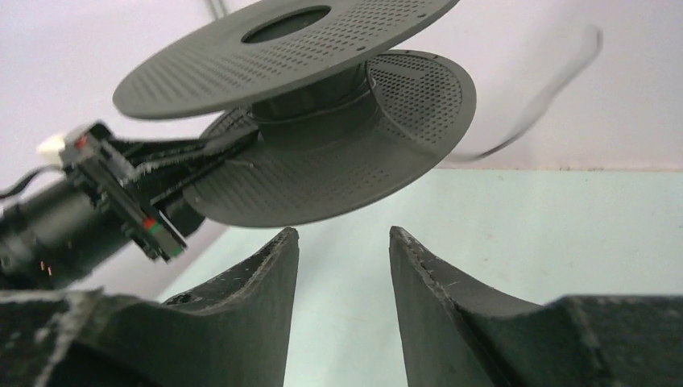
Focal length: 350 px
Checking alignment with the thin disc at x=271, y=189: does the arm go left or right?
=> From what I can see, left.
Give the along-axis distance from the fingertip plane to the thin disc at x=271, y=189.
=> Still 3.7 centimetres.
